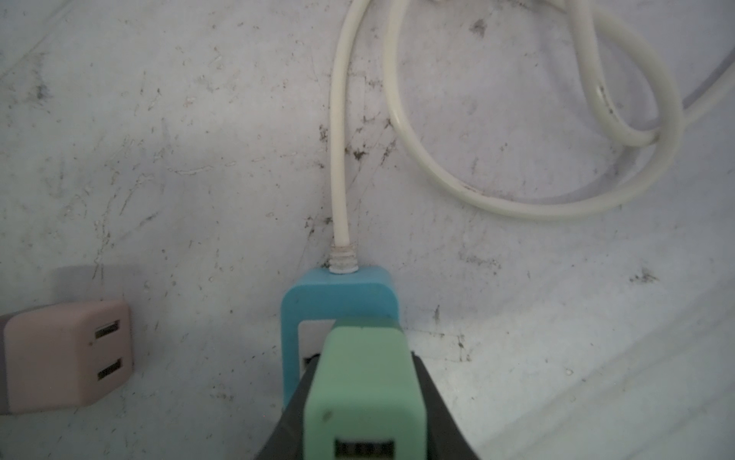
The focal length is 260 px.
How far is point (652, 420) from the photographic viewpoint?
0.130m

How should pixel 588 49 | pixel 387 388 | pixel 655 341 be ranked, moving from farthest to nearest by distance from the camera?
pixel 655 341 > pixel 588 49 > pixel 387 388

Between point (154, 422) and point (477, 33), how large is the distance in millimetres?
256

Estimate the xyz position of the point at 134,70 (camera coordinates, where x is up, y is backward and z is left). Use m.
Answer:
(0.076, -0.138, 0.122)

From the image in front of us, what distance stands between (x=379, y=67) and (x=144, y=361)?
0.191 m

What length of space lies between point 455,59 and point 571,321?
0.138 m

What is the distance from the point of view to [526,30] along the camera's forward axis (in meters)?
0.132

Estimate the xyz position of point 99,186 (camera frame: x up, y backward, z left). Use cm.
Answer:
(1.8, -13.9, 14.1)

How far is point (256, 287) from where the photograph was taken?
13.6 centimetres

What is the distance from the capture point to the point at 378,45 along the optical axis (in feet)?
0.439

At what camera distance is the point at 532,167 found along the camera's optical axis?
0.132 meters

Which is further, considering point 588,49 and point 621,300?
point 621,300

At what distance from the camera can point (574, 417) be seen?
0.430 ft

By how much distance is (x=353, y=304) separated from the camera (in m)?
0.104

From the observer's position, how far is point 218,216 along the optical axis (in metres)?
0.137

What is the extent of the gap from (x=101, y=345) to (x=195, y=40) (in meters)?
0.150

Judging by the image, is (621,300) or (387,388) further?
(621,300)
